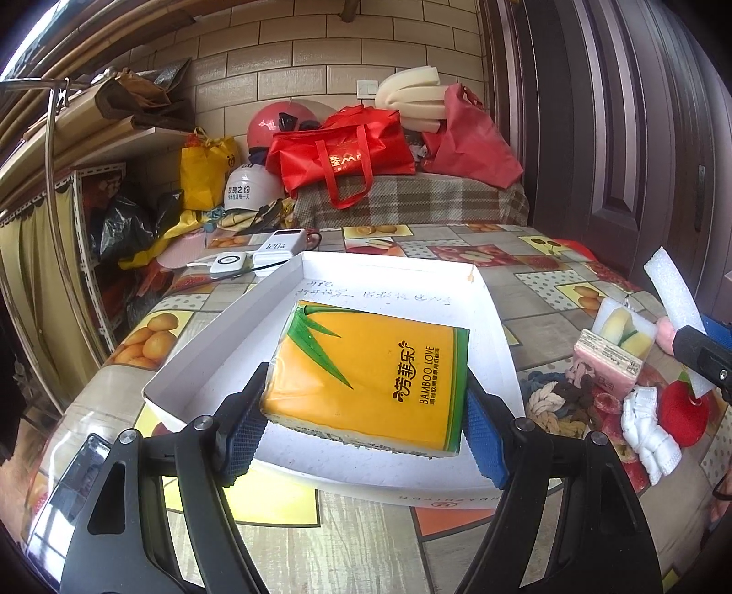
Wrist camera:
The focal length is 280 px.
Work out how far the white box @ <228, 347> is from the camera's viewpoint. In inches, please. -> It's 9.8 inches away.
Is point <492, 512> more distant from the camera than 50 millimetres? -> Yes.
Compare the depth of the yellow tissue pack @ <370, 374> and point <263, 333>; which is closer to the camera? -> That's the yellow tissue pack @ <370, 374>.
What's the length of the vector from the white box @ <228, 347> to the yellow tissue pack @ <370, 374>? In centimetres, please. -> About 20.5 centimetres apart.
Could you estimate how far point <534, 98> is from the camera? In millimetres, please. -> The depth is 631 millimetres.
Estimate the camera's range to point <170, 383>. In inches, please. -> The camera is 6.9 inches from point <170, 383>.
